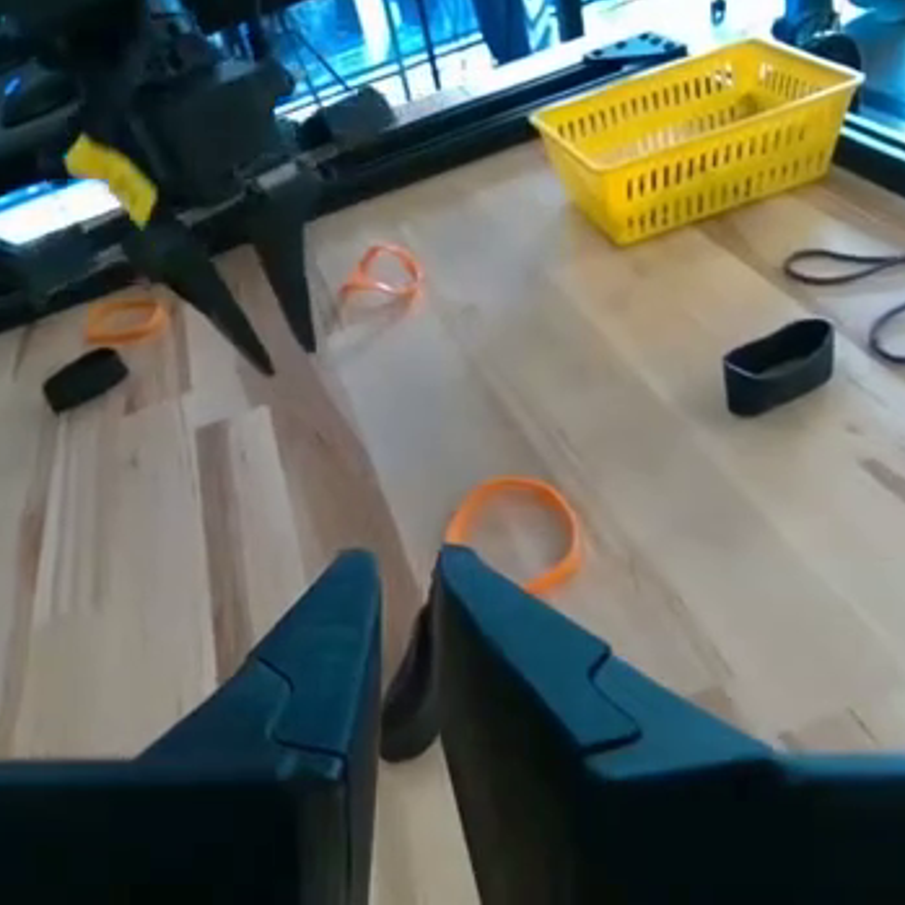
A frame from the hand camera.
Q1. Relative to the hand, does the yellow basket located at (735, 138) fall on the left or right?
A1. right

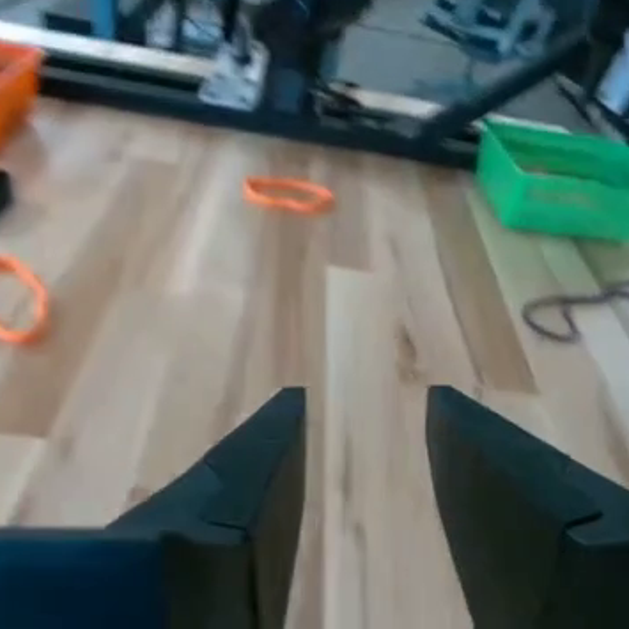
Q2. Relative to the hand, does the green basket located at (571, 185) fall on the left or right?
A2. right

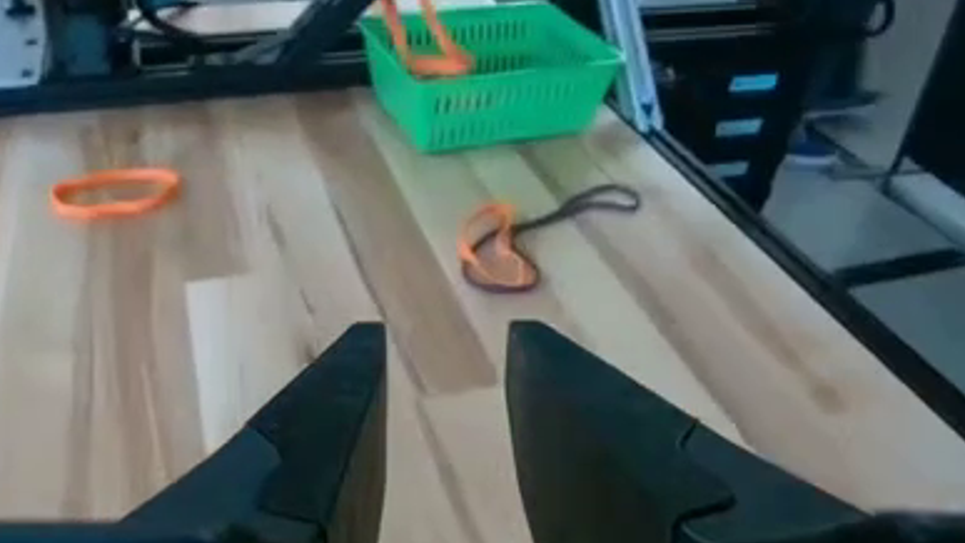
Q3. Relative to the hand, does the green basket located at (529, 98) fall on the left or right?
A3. right

